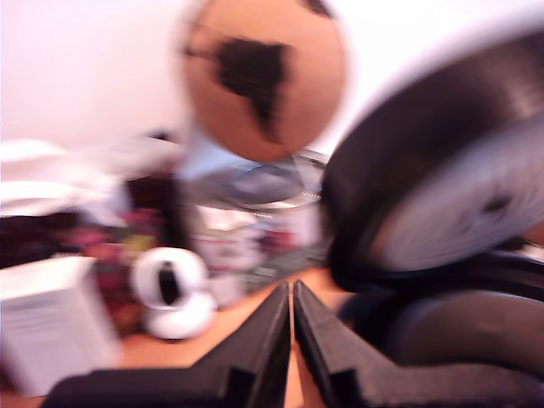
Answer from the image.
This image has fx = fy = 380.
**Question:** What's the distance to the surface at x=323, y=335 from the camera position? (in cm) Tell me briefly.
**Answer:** Maybe 9.2 centimeters.

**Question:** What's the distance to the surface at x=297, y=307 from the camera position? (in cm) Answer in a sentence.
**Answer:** I'd say 11.1 centimeters.

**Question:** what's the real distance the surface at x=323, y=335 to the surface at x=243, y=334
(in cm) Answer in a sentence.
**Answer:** They're about 1.9 centimeters apart.

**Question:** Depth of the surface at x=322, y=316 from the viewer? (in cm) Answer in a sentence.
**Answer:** That's 10.2 centimeters.

